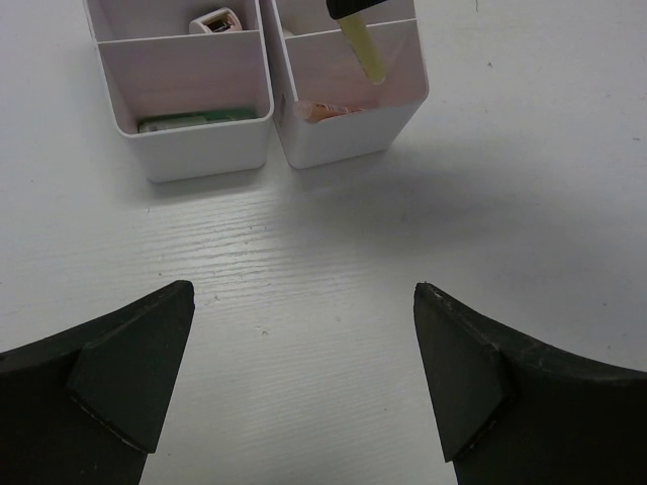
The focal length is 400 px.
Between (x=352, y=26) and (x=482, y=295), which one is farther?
(x=482, y=295)

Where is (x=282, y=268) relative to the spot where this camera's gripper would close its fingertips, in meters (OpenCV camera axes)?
(-0.019, 0.000, 0.146)

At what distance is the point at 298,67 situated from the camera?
0.876 feet

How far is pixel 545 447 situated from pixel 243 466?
0.240m

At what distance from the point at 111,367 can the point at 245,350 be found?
0.190 metres

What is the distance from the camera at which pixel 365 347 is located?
0.954ft

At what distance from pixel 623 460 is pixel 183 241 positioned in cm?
27.5

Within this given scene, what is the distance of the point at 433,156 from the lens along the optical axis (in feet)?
1.118

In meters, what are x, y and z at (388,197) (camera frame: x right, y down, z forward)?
(0.060, -0.040, 0.324)

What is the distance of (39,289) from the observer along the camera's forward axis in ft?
0.872

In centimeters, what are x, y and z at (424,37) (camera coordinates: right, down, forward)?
(10.2, -19.7, 37.1)

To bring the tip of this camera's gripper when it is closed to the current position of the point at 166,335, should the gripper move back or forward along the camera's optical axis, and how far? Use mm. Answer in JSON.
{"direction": "back", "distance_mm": 25}

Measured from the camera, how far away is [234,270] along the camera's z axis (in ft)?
0.949

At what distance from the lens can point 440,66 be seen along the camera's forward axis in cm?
36.6

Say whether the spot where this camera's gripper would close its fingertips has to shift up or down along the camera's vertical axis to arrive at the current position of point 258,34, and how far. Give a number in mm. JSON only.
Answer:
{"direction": "up", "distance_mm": 145}

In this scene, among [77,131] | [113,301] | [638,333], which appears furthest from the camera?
[638,333]

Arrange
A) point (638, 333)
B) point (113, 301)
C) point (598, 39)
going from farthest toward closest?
point (598, 39) > point (638, 333) > point (113, 301)

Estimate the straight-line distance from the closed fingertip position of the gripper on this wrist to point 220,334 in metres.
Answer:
0.148

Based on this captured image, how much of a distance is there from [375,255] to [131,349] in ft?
0.750

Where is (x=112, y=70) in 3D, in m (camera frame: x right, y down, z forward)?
(-0.122, -0.106, 0.236)

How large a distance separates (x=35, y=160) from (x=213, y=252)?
0.480ft

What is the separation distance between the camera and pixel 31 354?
0.080 metres

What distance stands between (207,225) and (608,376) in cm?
26.8

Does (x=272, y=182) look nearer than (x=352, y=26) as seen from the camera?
No

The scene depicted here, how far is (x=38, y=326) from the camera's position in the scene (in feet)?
0.853

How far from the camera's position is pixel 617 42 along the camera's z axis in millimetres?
411

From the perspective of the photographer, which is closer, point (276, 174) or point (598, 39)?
point (276, 174)
